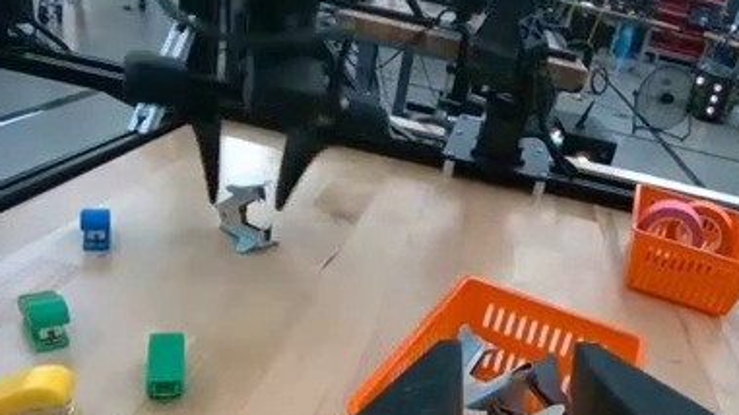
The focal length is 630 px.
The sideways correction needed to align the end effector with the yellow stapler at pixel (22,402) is 20.3 cm left.
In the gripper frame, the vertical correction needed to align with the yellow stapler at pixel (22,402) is 9.5 cm down.
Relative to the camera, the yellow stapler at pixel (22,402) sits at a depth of 27.0 cm.
